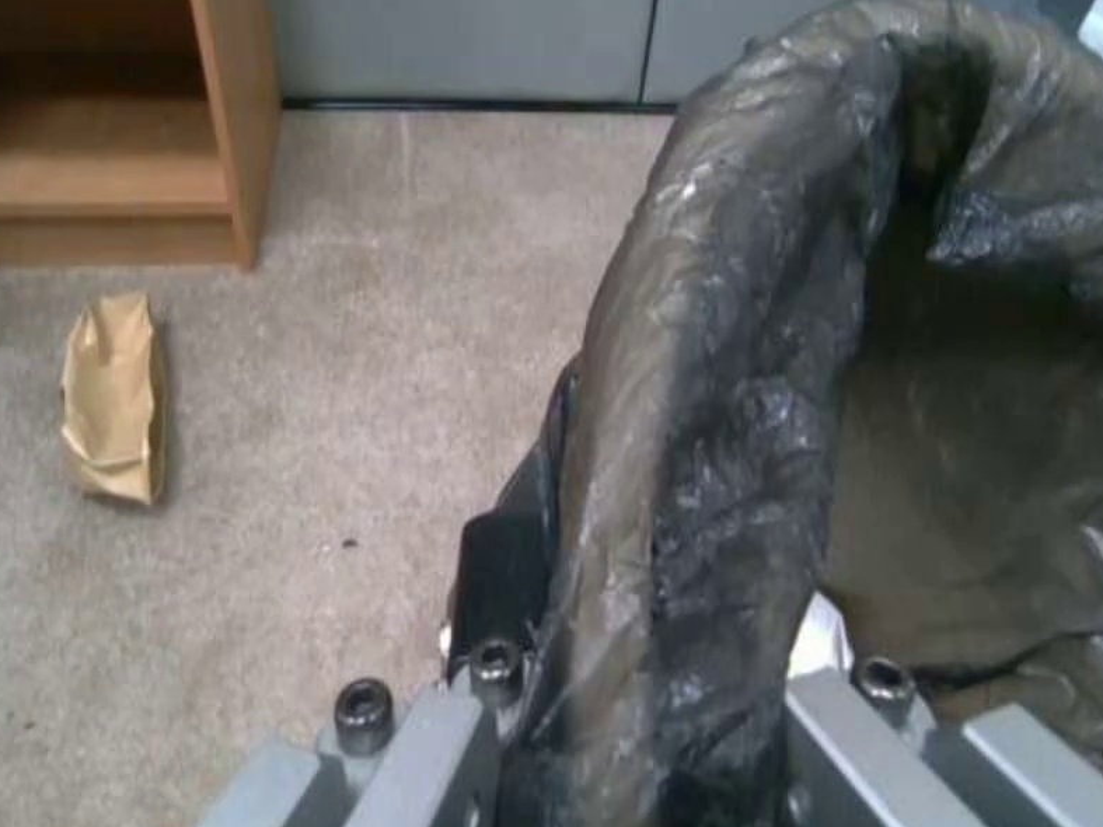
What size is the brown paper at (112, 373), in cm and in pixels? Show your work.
Actual size ≈ 19.0 cm
Edges: (112, 297), (112, 495)
Size in the image = 495 − 297 = 198 px
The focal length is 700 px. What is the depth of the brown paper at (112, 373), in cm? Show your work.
Depth = focal length × actual size ÷ size in the image = 700 × 19.0 ÷ 198 = 67.2 cm
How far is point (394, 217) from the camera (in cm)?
96.0
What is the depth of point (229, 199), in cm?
82.4
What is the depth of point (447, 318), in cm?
85.6
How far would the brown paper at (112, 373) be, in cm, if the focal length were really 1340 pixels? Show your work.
Depth = focal length × actual size ÷ size in the image = 1340 × 19.0 ÷ 198 = 128.6 cm
